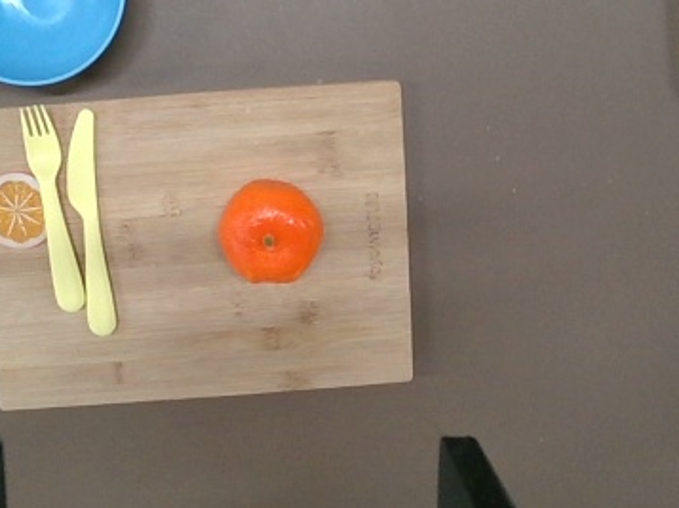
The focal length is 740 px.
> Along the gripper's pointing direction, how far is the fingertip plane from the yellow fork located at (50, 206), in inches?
15.2 in
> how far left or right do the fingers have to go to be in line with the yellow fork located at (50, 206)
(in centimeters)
15.4 cm left
